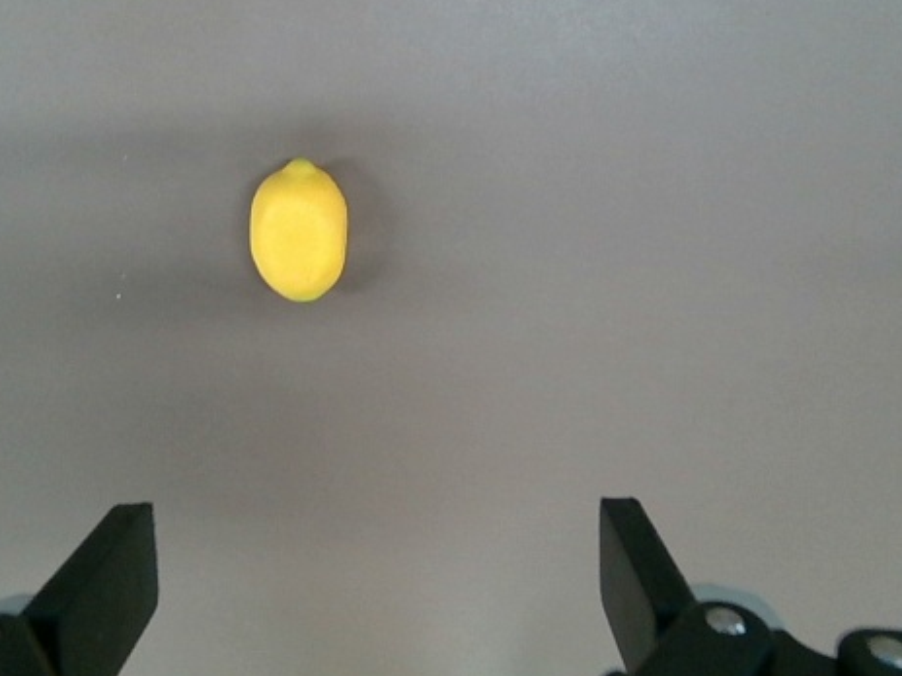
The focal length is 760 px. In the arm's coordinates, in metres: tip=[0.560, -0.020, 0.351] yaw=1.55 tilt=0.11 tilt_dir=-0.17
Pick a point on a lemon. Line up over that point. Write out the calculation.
Lemon: pixel (299, 215)
Spot straight below the gripper: (415, 207)
Gap right in the picture: about -0.071 m
Gap up in the picture: about 0.005 m
Picture right, in the arm's axes = (cos(yaw), sin(yaw)) = (cos(1.55), sin(1.55)) = (0.021, 1.000)
Picture up, in the arm's axes = (-sin(yaw), cos(yaw)) = (-1.000, 0.021)
Move = gap right * picture right + gap up * picture up = -0.071 * (0.021, 1.000) + 0.005 * (-1.000, 0.021) = (-0.006, -0.071) m
New position = tip + move = (0.560, -0.020) + (-0.006, -0.071) = (0.554, -0.091) m
Length of the move = sqrt((-0.006)^2 + (-0.071)^2) = 0.071 m
Lined up before moving (within 0.02 m)? 0.071 >= 0.02, so no
